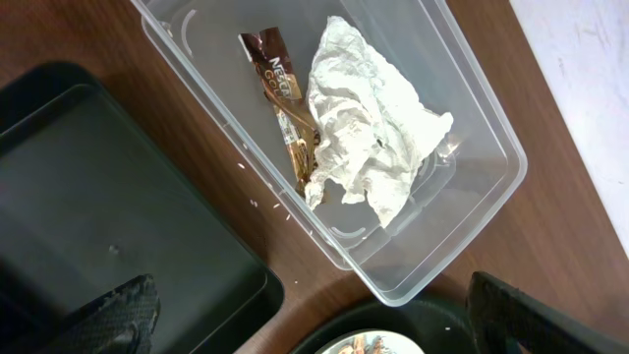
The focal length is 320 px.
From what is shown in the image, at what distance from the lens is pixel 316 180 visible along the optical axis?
0.283 metres

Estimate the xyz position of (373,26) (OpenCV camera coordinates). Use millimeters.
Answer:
(61, -159, 331)

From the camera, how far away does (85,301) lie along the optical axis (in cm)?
27.6

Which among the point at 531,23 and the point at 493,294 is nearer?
the point at 493,294

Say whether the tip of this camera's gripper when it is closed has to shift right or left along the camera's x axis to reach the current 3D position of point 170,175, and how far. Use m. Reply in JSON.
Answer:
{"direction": "left", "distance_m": 0.132}

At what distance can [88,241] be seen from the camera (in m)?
0.274

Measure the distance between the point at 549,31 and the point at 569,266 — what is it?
1.116ft

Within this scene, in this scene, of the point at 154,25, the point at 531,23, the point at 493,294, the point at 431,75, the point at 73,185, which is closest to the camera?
the point at 493,294

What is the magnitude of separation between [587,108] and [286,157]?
39.9 centimetres

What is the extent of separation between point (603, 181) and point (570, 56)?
203 millimetres

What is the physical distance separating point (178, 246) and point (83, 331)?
248mm

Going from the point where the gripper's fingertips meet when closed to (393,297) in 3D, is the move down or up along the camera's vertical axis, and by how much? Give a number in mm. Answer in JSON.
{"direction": "down", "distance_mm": 64}

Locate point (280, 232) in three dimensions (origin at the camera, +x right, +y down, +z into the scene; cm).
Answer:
(-3.6, 5.6, 33.0)

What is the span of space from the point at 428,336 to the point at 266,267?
0.232 meters

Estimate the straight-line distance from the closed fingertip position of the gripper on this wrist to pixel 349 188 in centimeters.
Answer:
22.7

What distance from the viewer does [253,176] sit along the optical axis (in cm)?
31.6

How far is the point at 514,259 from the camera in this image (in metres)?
0.439

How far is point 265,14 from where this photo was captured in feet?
1.003

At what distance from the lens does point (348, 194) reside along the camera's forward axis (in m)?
0.321

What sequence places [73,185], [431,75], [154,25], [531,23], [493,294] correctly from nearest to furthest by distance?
[493,294], [154,25], [73,185], [431,75], [531,23]

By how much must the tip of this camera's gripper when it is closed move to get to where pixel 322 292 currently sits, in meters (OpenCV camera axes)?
(0.009, 0.092, 0.256)

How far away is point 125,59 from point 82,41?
3.3 cm

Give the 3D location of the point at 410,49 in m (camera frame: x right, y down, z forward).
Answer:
(0.095, -0.128, 0.318)

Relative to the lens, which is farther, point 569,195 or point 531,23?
point 569,195

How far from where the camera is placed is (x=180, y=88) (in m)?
0.289

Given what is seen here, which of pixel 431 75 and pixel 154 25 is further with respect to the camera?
pixel 431 75

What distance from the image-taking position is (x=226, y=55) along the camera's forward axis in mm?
297
